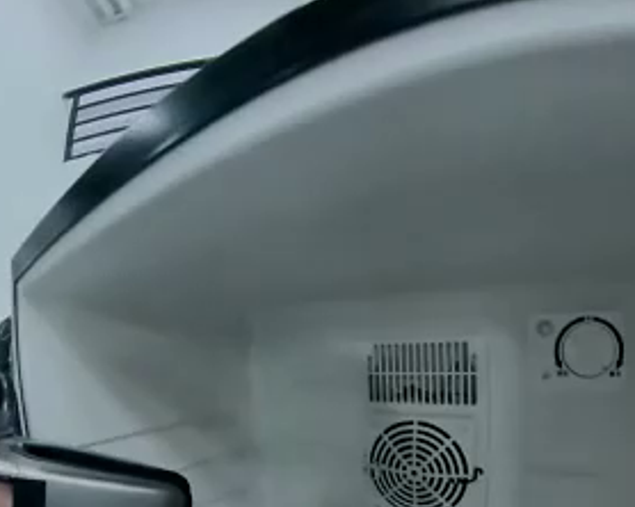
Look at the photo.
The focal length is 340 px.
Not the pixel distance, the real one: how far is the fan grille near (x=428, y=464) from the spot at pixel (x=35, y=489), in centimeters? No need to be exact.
About 24 cm apart.
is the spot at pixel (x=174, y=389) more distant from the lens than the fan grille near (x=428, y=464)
yes
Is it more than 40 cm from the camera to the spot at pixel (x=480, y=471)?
no
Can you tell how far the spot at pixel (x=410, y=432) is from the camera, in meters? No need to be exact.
It's roughly 0.23 m from the lens.
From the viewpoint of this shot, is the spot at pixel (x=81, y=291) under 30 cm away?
yes
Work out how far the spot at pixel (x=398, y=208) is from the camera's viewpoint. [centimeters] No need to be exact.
Roughly 11 cm.
